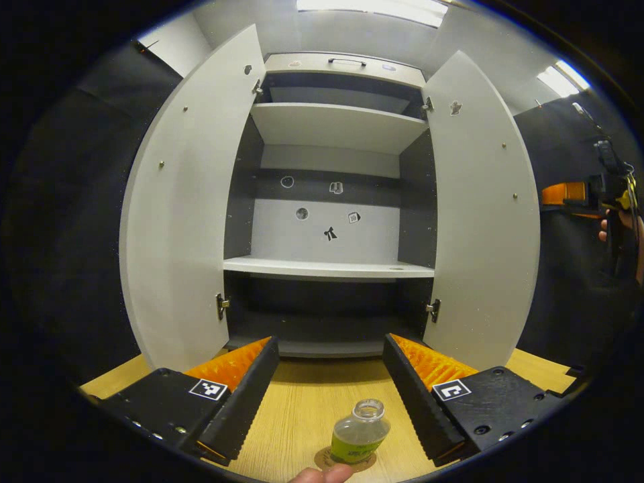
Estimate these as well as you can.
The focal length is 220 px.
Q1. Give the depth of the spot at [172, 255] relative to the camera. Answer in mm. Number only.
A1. 231

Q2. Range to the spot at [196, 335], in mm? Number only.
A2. 273

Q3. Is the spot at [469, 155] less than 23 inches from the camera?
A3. yes

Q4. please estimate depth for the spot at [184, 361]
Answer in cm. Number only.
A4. 21.6

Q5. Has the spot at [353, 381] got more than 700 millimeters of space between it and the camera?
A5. no

